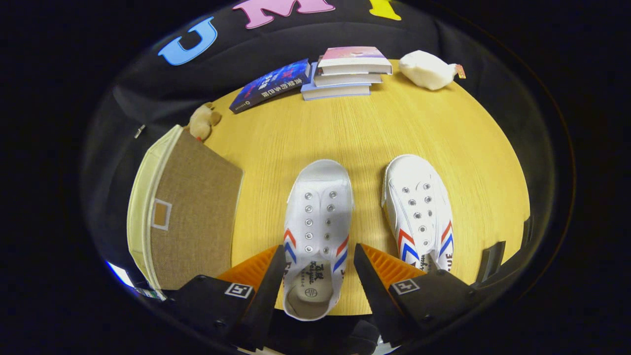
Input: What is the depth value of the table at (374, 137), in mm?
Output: 259mm
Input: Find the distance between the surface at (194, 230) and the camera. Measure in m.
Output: 0.171m
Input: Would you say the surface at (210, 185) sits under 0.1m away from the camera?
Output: no
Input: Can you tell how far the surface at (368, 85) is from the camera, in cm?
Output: 28.4cm
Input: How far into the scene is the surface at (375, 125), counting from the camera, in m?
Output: 0.269m
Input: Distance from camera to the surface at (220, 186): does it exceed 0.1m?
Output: yes
